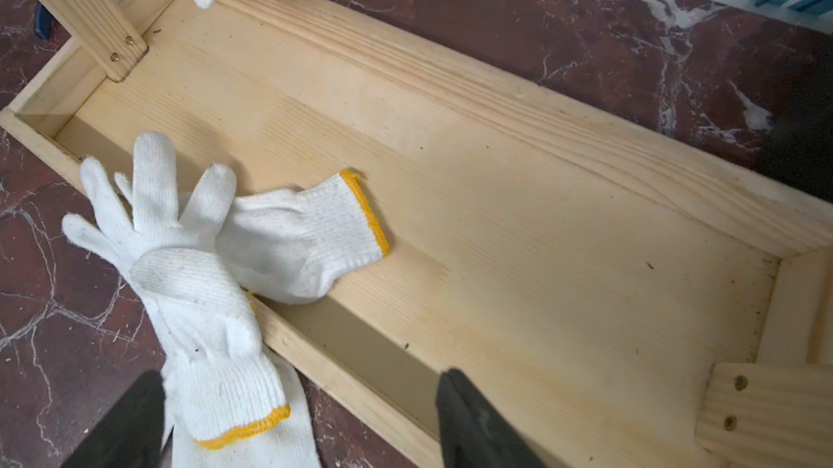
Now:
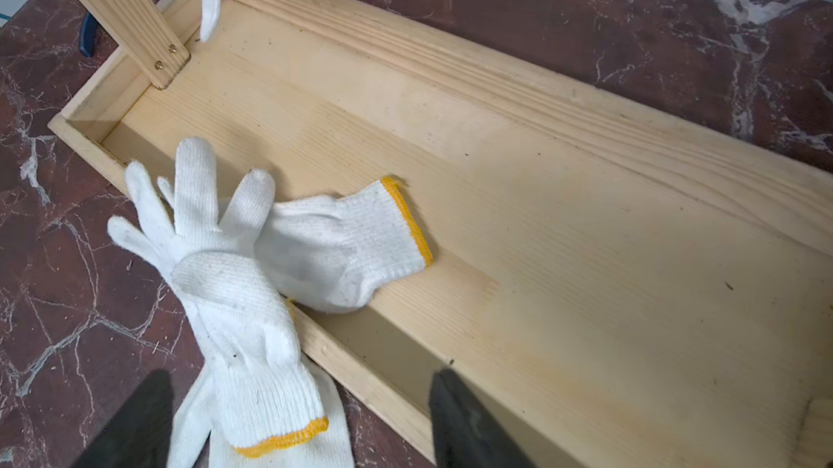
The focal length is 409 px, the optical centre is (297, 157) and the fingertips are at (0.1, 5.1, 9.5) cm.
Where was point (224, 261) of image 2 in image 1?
[184, 257]
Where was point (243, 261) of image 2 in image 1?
[204, 256]
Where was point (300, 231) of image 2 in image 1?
[261, 224]
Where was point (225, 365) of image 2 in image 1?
[187, 360]
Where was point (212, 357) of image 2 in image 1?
[173, 353]
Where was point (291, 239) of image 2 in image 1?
[252, 232]
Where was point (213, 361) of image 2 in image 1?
[175, 357]
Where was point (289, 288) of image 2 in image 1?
[250, 281]
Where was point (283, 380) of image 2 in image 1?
[245, 372]
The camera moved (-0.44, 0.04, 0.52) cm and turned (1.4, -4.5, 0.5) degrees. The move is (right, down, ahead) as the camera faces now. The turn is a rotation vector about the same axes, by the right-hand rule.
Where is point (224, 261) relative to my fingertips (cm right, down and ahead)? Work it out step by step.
Same point in image 1: (184, 257)
Lens distortion: small
Corrected for the turn = (184, 257) rotated by (-1.4, 4.5, -0.5) degrees = (218, 267)
Disparity in x = 218 - 224 = -6 px, too small to triangulate
Depth: about 26.6 cm
Right of the camera: about -4.8 cm
Down from the camera: about 6.3 cm
Offset = (right, down, depth) - fingertips = (-4.8, 6.3, 26.6) - (0.1, 5.1, 9.5) = (-4.9, 1.2, 17.1) cm
Would the fingertips close on that exact spot? no
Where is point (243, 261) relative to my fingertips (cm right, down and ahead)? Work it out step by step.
Same point in image 1: (204, 256)
Lens distortion: small
Corrected for the turn = (204, 256) rotated by (-1.4, 4.5, -0.5) degrees = (238, 266)
Disparity in x = 238 - 243 = -5 px, too small to triangulate
Depth: about 26.3 cm
Right of the camera: about -3.5 cm
Down from the camera: about 6.2 cm
Offset = (right, down, depth) - fingertips = (-3.5, 6.2, 26.3) - (0.1, 5.1, 9.5) = (-3.6, 1.1, 16.8) cm
Would the fingertips close on that exact spot? no
